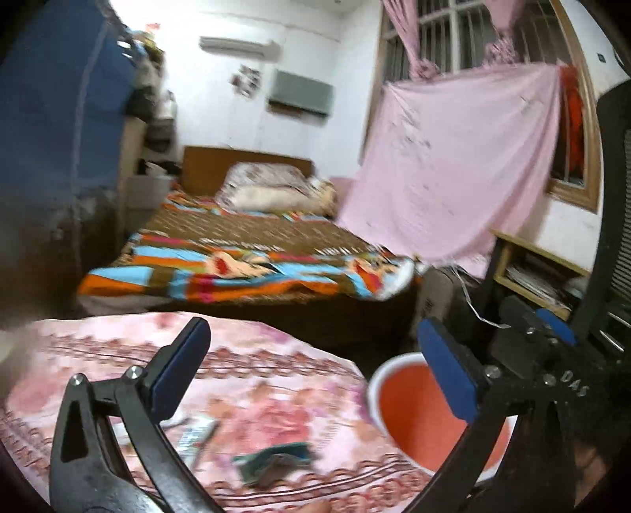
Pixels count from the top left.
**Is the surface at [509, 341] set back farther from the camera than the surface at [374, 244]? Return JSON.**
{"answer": false}

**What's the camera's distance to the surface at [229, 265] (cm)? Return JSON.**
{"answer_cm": 83.4}

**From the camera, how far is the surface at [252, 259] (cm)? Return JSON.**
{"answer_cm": 94.0}

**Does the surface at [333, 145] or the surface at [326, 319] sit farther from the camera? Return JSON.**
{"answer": "surface at [333, 145]"}

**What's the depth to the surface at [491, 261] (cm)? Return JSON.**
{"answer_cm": 61.2}

